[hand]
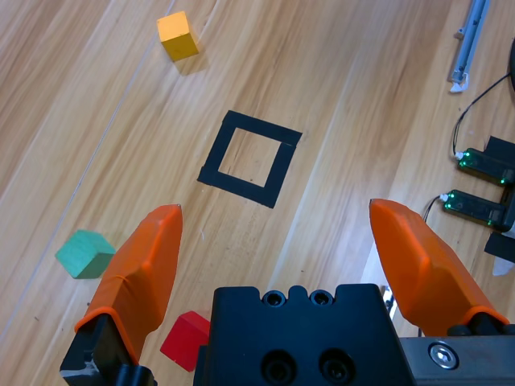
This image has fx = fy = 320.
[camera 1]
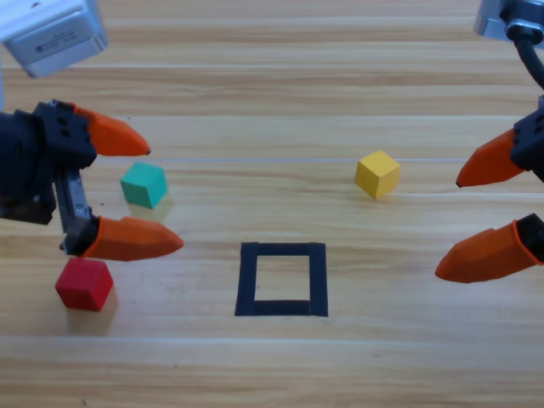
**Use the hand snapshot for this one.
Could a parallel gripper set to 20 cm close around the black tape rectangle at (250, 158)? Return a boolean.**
true

